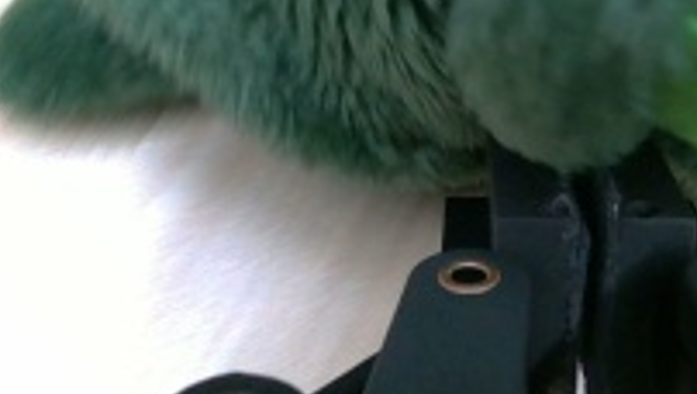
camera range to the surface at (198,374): 4.5 inches
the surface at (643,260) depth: 2.8 inches
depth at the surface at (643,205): 2.9 inches
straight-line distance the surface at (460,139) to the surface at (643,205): 1.0 inches
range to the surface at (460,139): 3.5 inches
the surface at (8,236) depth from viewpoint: 4.8 inches
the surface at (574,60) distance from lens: 3.0 inches
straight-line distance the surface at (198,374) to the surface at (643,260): 2.6 inches
